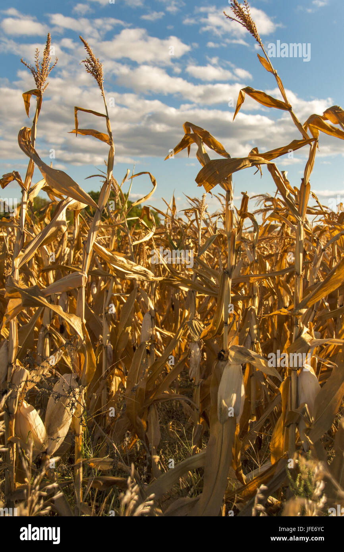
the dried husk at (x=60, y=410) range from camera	128.7 cm.
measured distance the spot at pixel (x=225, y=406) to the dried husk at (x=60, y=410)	47.6 cm.
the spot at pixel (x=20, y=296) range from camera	111.3 cm.
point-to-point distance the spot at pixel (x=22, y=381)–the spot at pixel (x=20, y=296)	28.5 cm.
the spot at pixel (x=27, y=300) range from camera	110.2 cm.
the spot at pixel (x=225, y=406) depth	117.7 cm.
